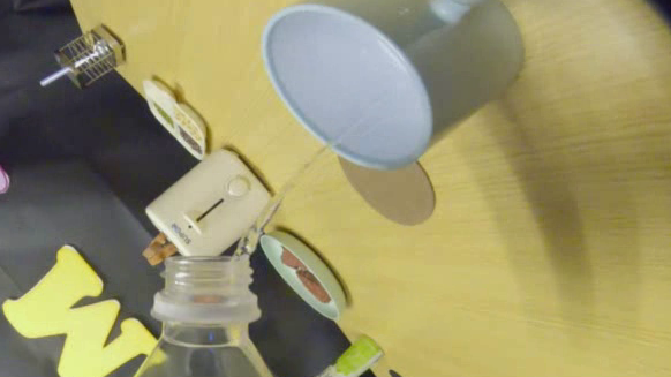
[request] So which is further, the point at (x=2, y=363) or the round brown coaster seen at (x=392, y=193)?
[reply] The point at (x=2, y=363)
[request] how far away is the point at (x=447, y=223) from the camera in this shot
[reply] 294 mm
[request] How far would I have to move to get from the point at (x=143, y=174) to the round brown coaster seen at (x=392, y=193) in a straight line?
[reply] 621 mm
